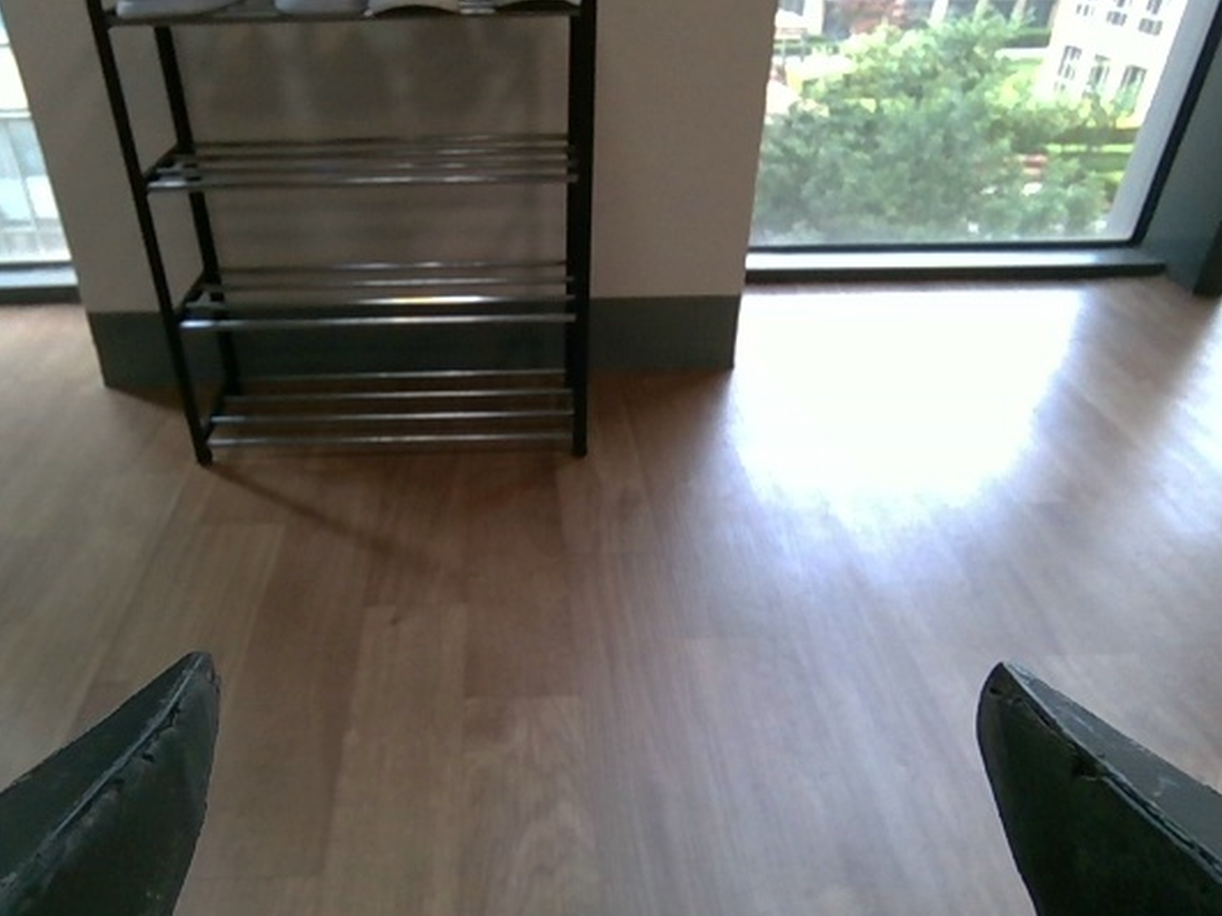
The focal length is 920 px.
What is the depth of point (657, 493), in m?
1.078
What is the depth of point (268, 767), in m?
0.745
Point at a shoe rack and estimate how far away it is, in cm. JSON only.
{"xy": [226, 314], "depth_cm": 123.4}
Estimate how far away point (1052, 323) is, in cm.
148.5
